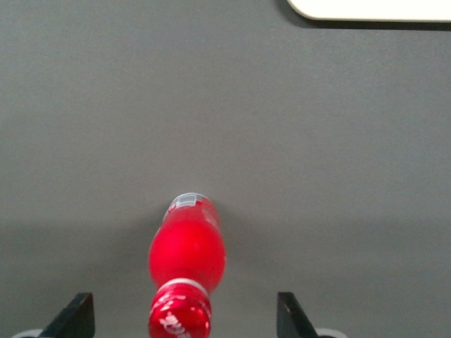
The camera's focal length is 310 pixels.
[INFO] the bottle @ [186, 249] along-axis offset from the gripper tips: 0.030 m
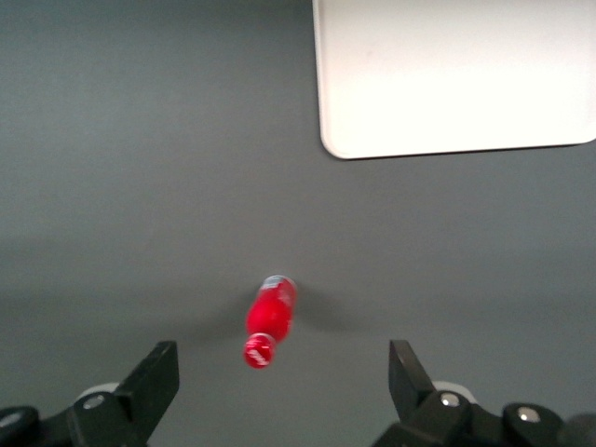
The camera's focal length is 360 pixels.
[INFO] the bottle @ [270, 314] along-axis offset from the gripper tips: 0.232 m
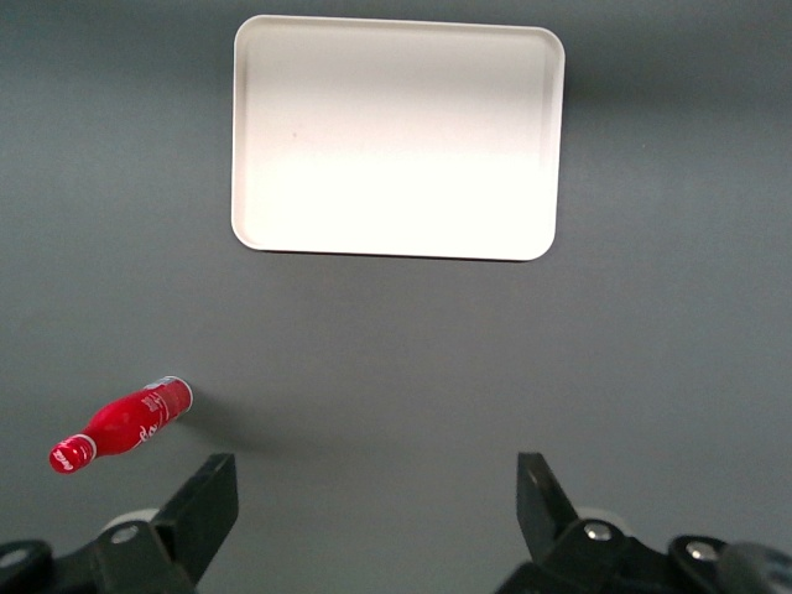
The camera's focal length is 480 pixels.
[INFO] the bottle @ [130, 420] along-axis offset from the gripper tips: 0.303 m
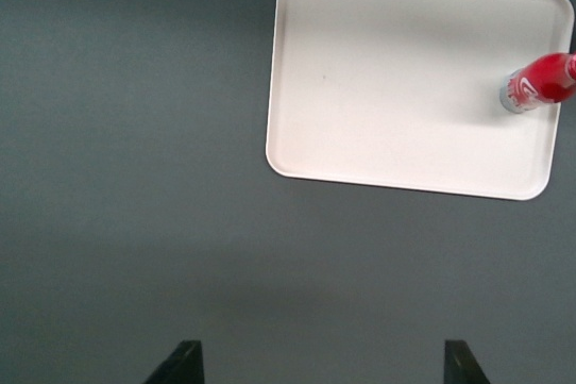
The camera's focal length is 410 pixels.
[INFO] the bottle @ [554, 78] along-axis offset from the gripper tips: 0.260 m
